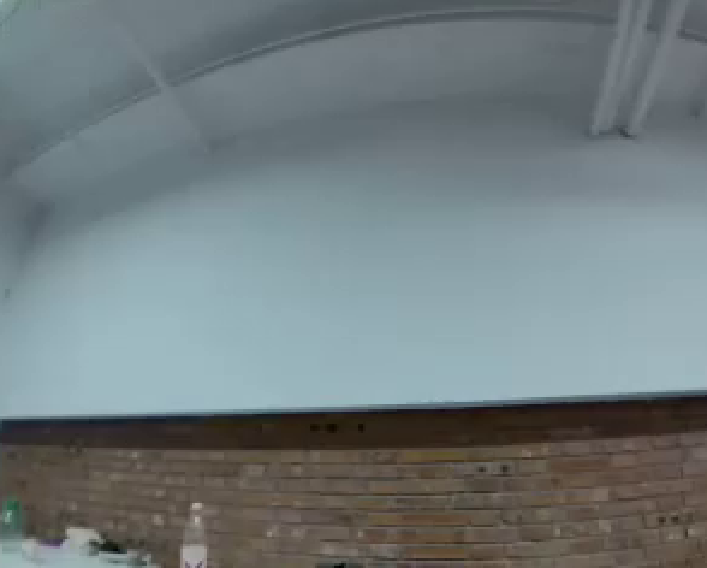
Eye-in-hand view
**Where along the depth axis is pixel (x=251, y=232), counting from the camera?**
Its depth is about 1.79 meters.

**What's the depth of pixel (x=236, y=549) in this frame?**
That's 1.13 meters.

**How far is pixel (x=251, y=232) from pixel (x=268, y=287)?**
About 0.36 meters apart.

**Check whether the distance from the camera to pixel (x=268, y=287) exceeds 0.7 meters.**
Yep

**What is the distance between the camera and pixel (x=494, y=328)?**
About 1.28 meters from the camera.

